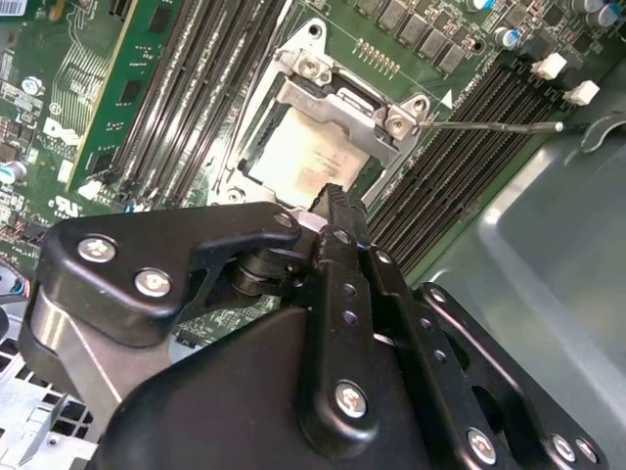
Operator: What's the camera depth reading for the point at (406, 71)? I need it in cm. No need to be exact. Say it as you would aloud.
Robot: Seventeen centimetres
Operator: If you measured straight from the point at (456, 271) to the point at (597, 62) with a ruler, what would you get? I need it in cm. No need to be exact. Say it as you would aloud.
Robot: Eleven centimetres
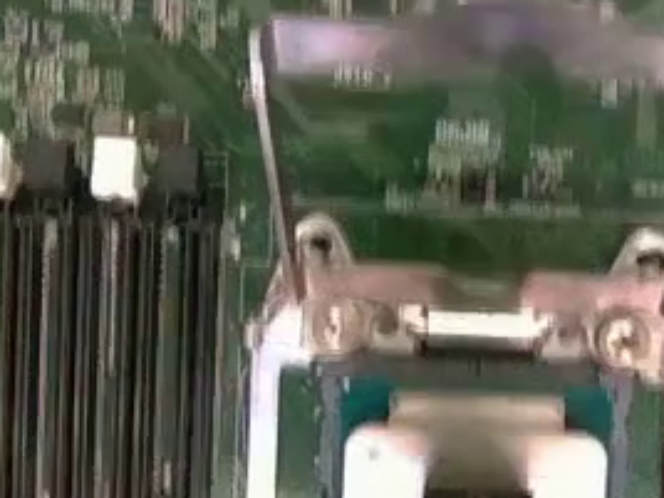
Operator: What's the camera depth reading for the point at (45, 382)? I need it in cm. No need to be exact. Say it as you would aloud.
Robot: Seventeen centimetres
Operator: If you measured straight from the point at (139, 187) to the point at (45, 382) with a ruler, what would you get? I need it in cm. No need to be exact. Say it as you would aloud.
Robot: Four centimetres
